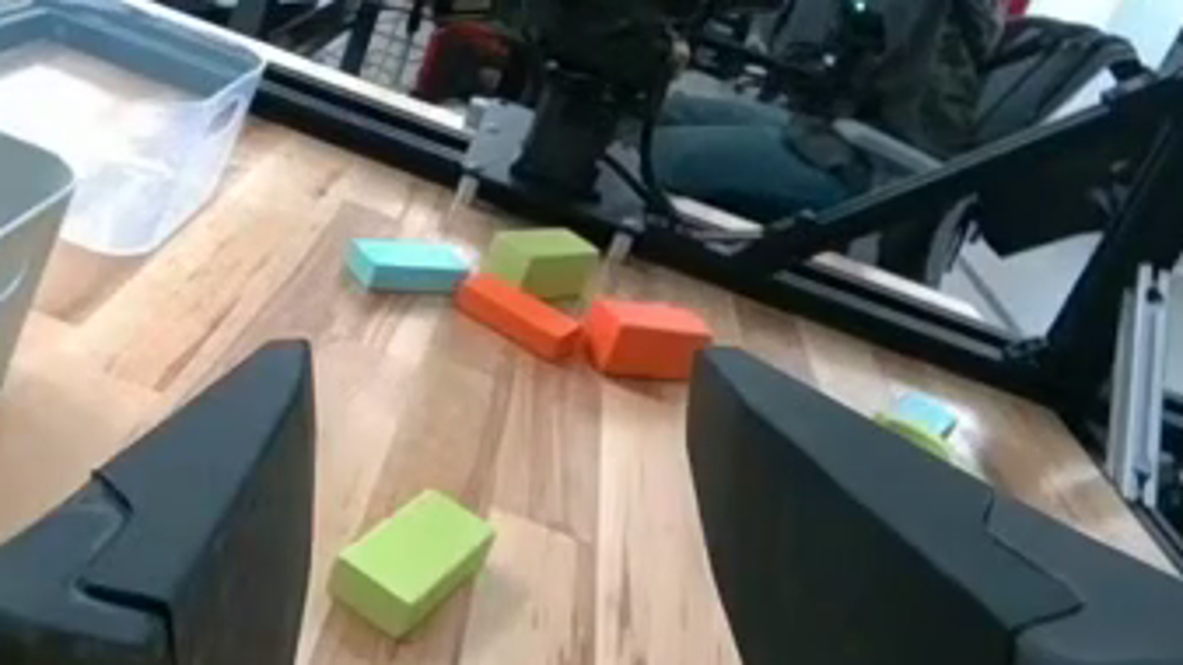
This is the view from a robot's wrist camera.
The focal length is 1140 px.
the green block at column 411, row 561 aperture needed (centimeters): 3.0
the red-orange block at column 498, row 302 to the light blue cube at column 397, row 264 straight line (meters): 0.055
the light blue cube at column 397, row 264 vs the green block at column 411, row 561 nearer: green block
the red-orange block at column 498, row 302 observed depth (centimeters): 57.7
